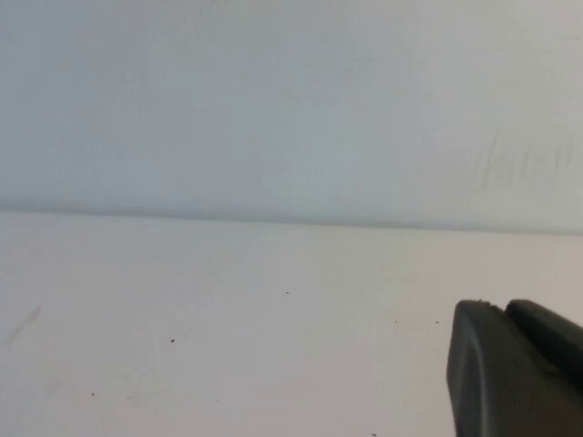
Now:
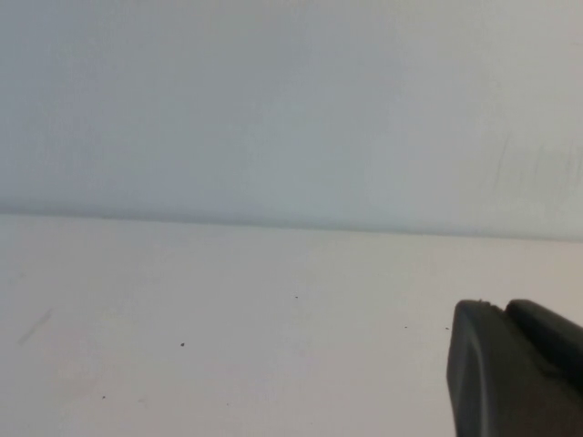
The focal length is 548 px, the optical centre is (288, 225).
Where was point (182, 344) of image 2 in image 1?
[172, 341]
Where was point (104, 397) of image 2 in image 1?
[93, 394]
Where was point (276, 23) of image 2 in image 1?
[265, 17]
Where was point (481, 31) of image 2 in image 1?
[470, 25]
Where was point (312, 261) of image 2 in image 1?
[303, 257]
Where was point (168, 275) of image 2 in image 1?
[157, 271]
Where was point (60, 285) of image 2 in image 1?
[49, 282]
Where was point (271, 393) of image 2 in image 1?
[262, 389]
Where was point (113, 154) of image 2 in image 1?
[101, 150]
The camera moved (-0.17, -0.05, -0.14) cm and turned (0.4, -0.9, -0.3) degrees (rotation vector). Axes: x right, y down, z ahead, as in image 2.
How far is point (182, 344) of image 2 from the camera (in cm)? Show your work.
In image 1: (172, 341)
Lens distortion: small
Corrected for the turn = (172, 341) rotated by (-0.4, 0.9, 0.3) degrees = (180, 344)
Parallax in x = 180 - 182 = -2 px, too small to triangulate
Depth by eye ≈ 50.9 cm
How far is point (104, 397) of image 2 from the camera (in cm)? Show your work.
In image 1: (93, 394)
Lens distortion: small
Corrected for the turn = (93, 394) rotated by (-0.4, 0.9, 0.3) degrees = (101, 396)
Parallax in x = 101 - 104 = -3 px, too small to triangulate
Depth by eye ≈ 42.9 cm
